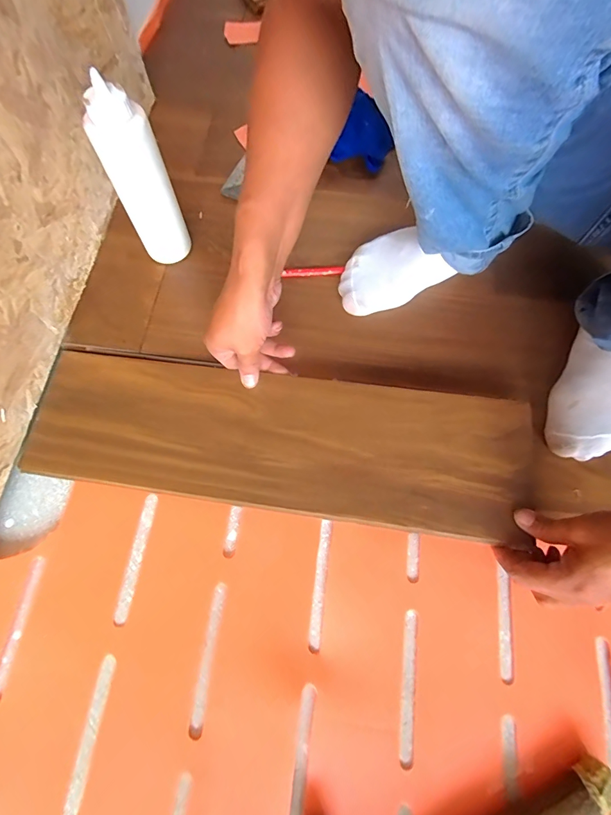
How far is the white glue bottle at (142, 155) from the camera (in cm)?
44.6
